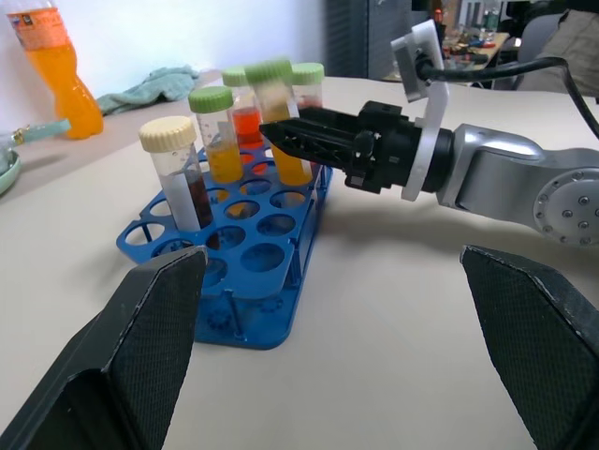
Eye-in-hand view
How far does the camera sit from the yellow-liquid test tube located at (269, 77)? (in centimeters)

Roughly 25.9 centimeters from the viewpoint.

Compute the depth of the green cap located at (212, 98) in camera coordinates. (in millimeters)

The green cap located at (212, 98) sits about 273 millimeters away.

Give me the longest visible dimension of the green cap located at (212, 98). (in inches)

Approximately 1.3 inches.

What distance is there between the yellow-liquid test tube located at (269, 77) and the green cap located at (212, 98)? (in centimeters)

Straight line: 4.6 centimeters.

